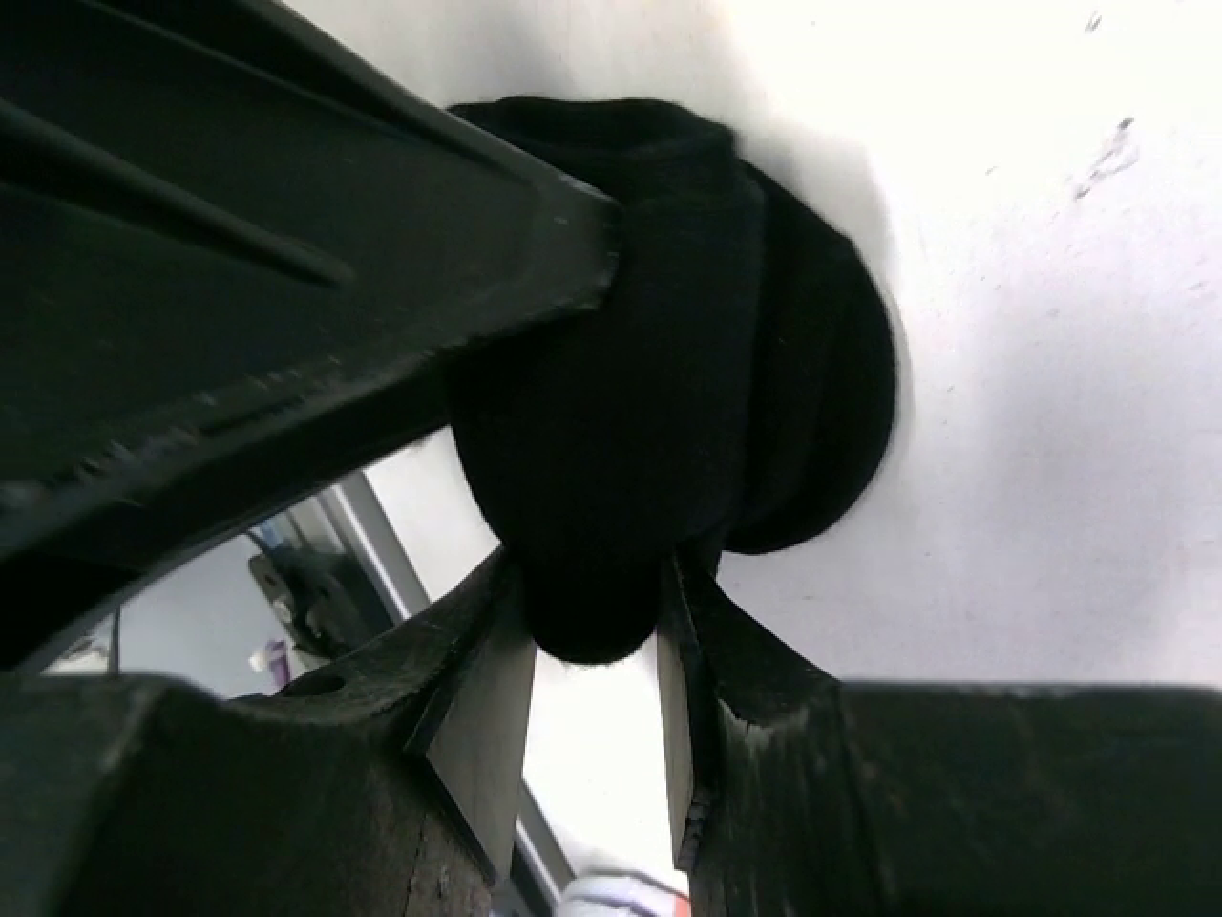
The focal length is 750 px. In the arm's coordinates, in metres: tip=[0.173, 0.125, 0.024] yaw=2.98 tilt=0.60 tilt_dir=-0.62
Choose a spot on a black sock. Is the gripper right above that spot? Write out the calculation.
Black sock: pixel (631, 344)
Going straight down, the gripper lands at: (651, 494)
Error right in the picture ≈ 0.013 m, after correcting for the viewing angle (in raw pixels, the point is left of the landing spot)
Error up in the picture ≈ 0.051 m
Picture right, in the arm's axes = (cos(yaw), sin(yaw)) = (cos(2.98), sin(2.98)) = (-0.987, 0.161)
Picture up, in the arm's axes = (-sin(yaw), cos(yaw)) = (-0.161, -0.987)
Move = error right * picture right + error up * picture up = 0.013 * (-0.987, 0.161) + 0.051 * (-0.161, -0.987) = (-0.021, -0.048) m
New position = tip + move = (0.173, 0.125) + (-0.021, -0.048) = (0.152, 0.077) m
Length of the move = sqrt((-0.021)^2 + (-0.048)^2) = 0.052 m
Lined up (within 0.02 m)? 0.052 >= 0.02, so no
